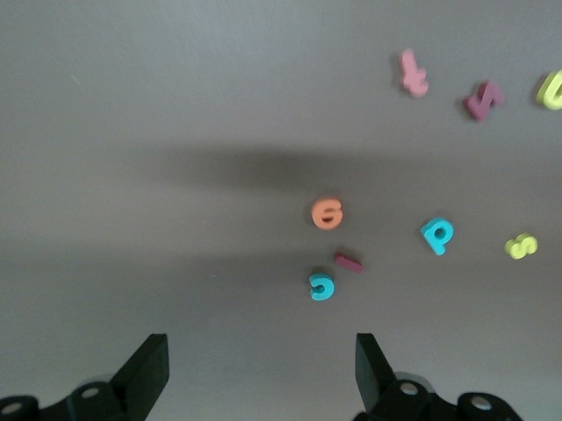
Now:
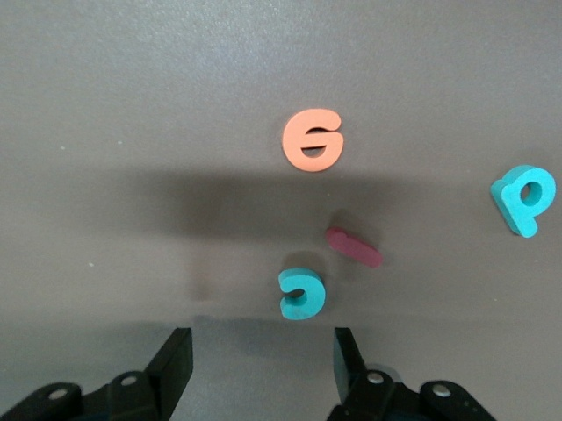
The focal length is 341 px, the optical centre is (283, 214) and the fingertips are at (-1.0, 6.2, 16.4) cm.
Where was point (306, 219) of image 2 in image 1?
[324, 249]
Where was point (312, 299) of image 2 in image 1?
[327, 290]
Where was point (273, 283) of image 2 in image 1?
[306, 281]
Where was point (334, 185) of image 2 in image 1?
[338, 234]
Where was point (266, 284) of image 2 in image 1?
[302, 281]
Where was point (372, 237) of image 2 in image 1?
[358, 257]
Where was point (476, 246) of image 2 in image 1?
[413, 260]
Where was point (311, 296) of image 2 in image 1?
[327, 288]
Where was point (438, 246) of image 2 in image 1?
[393, 260]
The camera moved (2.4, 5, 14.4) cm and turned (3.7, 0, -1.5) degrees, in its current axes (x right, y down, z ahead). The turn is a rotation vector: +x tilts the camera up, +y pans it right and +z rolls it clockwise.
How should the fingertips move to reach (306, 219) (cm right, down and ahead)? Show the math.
Match in image 1: (324, 249)
Lens distortion: small
Without the rotation = (324, 249) rotated by (-3.7, 0, 1.5) degrees = (323, 273)
Disparity in y = 273 - 219 = 54 px
Pixels from centre = 273 - 214 = 59 px
Depth = (focal length * move down - pixels from centre * move ahead) / disparity = (341 * 5 - 59 * 14.4) / 54 = (1705 - 849.6) / 54 = 855.4 / 54 = 15.8 cm
Right of the camera = (x - centre x) * depth / focal length = (306 - 283) * 15.8 / 341 = 1.1 cm
Down from the camera = (y - centre y) * depth / focal length = (219 - 214) * 15.8 / 341 = 0.2 cm
From the fingertips = (right, down, depth) - fingertips = (1.1, 0.2, 15.8) - (-1.0, 6.2, 16.4) = (2.1, -6.0, -0.6) cm
Between the fingers? no
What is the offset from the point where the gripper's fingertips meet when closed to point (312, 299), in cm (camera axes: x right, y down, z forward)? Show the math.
Match in image 1: (327, 290)
Lens distortion: small
Without the rotation = (327, 290) rotated by (-3.7, 0, 1.5) degrees = (325, 315)
Disparity in y = 315 - 299 = 16 px
Pixels from centre = 315 - 214 = 101 px
Depth = (focal length * move down - pixels from centre * move ahead) / disparity = (341 * 5 - 101 * 14.4) / 16 = (1705 - 1454.4) / 16 = 250.6 / 16 = 15.7 cm
Right of the camera = (x - centre x) * depth / focal length = (312 - 283) * 15.7 / 341 = 1.3 cm
Down from the camera = (y - centre y) * depth / focal length = (299 - 214) * 15.7 / 341 = 3.9 cm
From the fingertips = (right, down, depth) - fingertips = (1.3, 3.9, 15.7) - (-1.0, 6.2, 16.4) = (2.3, -2.3, -0.7) cm
Between the fingers? no
